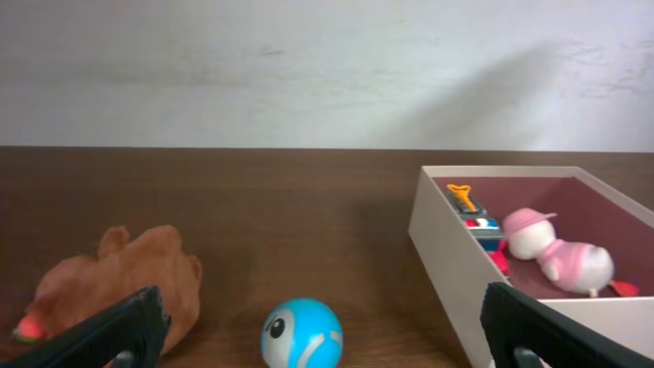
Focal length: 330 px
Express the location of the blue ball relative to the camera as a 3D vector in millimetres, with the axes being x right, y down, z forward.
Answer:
(-17, 98, 220)
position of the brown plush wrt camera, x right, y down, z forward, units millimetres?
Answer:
(-169, 69, 231)
